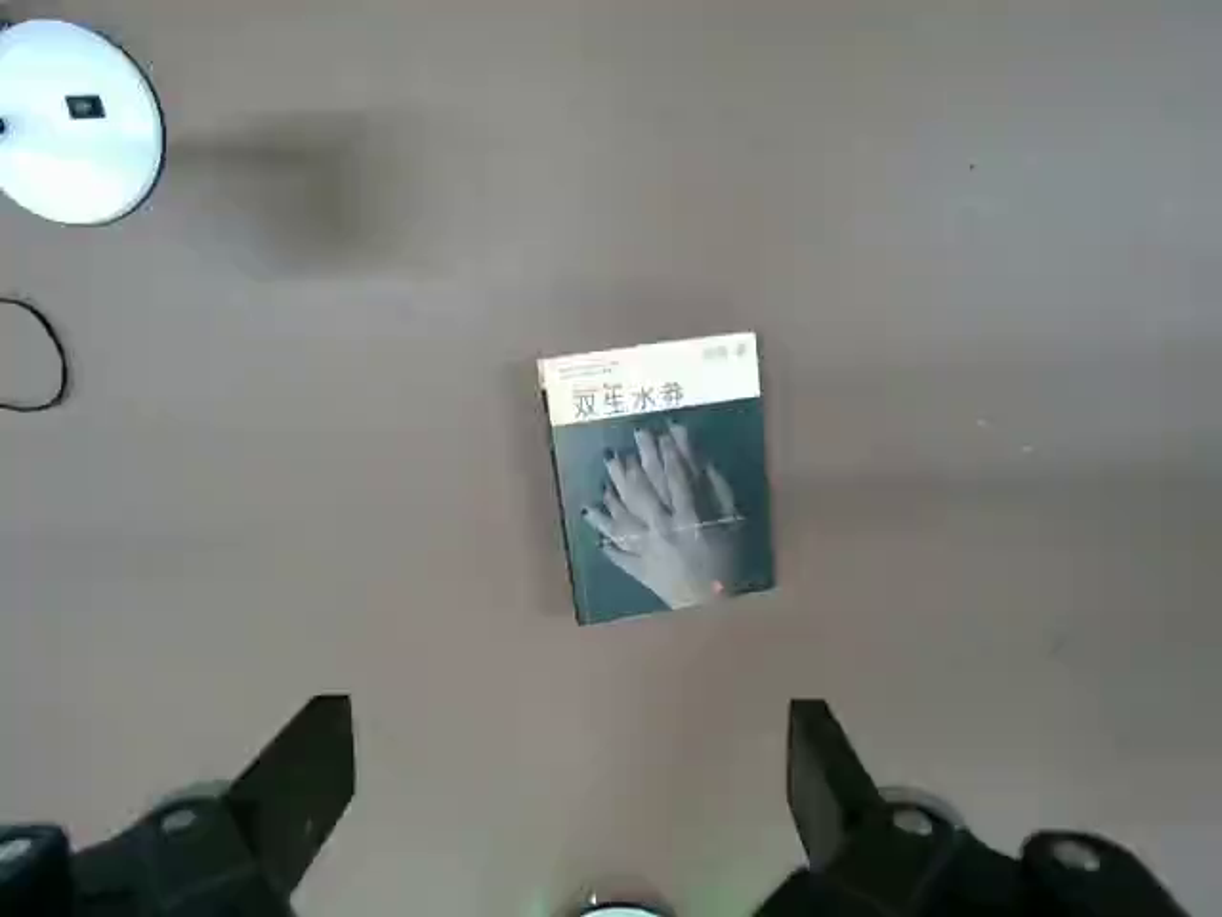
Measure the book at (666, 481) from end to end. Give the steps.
Actual span: about 20.8 cm
Edges: (645, 345), (685, 605)
Span in pixels = sqrt((685 - 645)^2 + (605 - 345)^2) = 263 px
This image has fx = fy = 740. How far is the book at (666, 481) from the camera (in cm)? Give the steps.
Distance = focal length * actual span / span in pixels = 740 * 20.8 / 263 = 58.5 cm
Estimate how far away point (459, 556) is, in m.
0.62
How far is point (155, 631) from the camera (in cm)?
64.2
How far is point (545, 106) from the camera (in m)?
0.54
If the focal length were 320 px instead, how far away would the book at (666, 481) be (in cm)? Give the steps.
Distance = focal length * actual span / span in pixels = 320 * 20.8 / 263 = 25.3 cm
